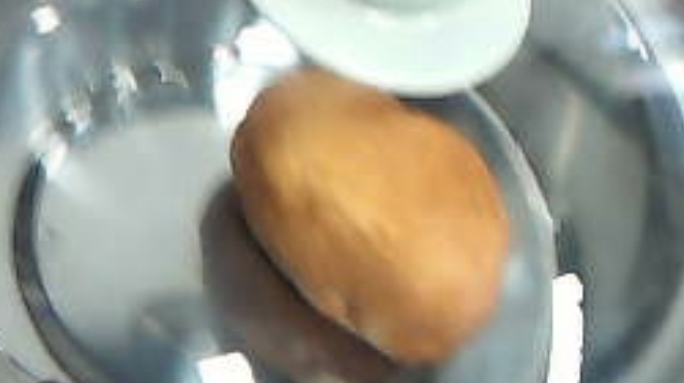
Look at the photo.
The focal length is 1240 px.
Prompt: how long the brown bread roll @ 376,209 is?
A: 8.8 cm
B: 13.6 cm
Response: A

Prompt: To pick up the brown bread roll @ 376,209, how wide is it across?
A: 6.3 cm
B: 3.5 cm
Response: A

